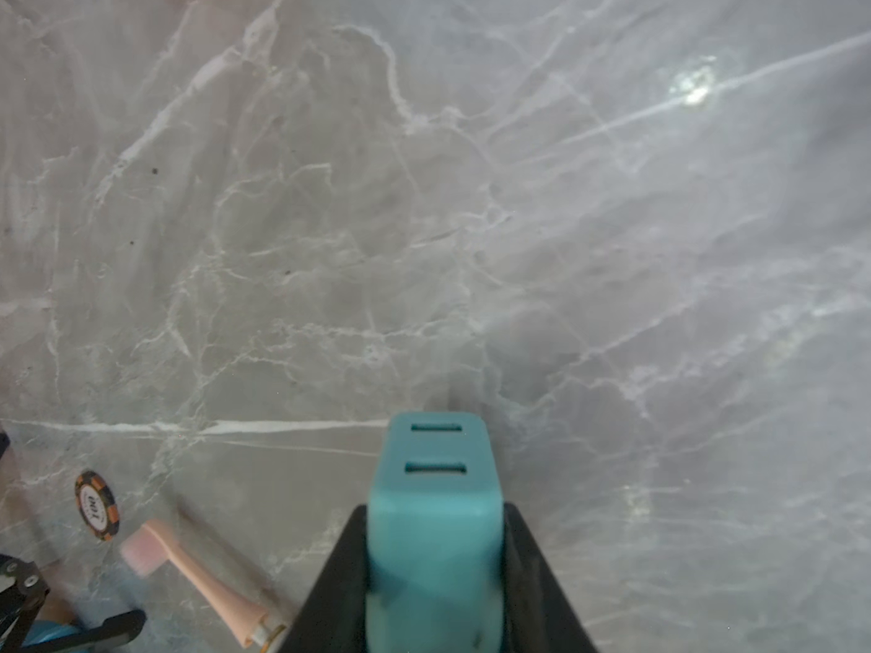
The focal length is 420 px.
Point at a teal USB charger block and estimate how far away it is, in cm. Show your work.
Position in the image: (435, 500)
Opposite edges: (367, 540), (502, 540)
Span in the image = 502 − 367 = 135 px
Physical span ≈ 2.5 cm
Distance = focal length × physical span / span in the image = 420 × 2.5 / 135 = 7.8 cm
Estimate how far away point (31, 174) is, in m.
0.221
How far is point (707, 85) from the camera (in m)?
0.089
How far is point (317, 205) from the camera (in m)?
0.140
